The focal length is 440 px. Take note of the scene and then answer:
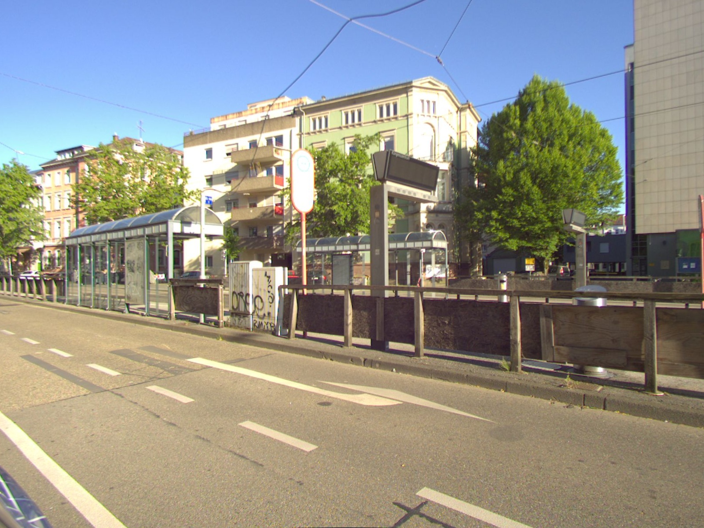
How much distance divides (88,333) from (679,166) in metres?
38.2

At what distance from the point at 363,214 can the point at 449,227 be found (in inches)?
335

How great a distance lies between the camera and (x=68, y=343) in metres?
8.78

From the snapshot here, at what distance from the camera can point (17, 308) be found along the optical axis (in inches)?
685

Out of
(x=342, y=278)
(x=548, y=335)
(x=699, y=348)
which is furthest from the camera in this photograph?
(x=342, y=278)

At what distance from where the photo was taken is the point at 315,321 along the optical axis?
26.2 feet

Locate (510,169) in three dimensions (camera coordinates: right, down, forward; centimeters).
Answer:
(1088, -630, 3024)

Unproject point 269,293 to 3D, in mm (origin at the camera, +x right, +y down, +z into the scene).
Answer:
(-1660, 565, 8777)

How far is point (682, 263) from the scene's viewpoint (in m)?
28.2

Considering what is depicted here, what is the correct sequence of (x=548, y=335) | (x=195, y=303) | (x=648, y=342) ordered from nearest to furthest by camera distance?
(x=648, y=342) < (x=548, y=335) < (x=195, y=303)

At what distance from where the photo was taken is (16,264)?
211 ft

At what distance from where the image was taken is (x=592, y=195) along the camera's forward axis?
28.4 metres

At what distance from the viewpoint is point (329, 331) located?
25.2ft

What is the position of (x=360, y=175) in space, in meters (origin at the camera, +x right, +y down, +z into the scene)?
(0.70, -7.41, 37.85)

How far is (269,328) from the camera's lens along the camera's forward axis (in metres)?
8.79

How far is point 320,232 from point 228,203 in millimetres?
11709

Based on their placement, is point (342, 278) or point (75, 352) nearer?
point (75, 352)

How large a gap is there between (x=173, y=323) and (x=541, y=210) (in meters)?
24.9

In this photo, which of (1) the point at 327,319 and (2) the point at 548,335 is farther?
(1) the point at 327,319

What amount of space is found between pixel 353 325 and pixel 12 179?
6572cm

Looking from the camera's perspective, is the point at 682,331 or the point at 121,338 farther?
the point at 121,338

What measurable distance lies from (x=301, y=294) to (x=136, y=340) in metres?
3.74

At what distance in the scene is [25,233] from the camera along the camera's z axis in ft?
179
